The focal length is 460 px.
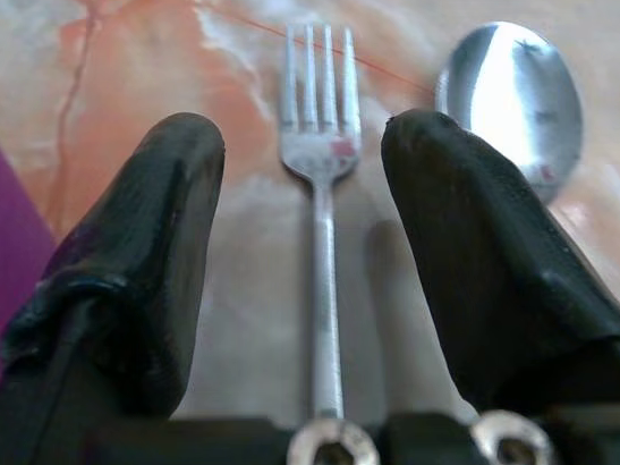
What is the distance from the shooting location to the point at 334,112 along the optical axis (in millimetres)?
135

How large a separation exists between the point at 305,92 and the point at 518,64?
61 mm

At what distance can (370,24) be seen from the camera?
0.162 m

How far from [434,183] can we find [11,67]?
0.158m

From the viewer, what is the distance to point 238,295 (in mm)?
104

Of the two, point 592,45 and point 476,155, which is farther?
point 592,45

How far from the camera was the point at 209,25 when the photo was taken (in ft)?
0.547

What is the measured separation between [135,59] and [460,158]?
130mm

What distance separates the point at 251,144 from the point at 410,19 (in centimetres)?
8.2

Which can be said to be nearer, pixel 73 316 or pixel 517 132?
pixel 73 316

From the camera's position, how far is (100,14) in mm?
174

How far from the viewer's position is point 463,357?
0.079m

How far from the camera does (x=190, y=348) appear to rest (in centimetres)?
8.0

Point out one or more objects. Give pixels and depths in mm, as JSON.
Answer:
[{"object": "silver metal spoon", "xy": [512, 100], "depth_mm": 119}, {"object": "silver metal fork", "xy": [321, 230], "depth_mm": 112}]

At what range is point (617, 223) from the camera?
4.46 inches

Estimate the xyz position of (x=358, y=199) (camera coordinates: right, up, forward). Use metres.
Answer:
(0.012, 0.009, 0.118)

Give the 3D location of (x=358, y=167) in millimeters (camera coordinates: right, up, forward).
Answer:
(13, 18, 124)
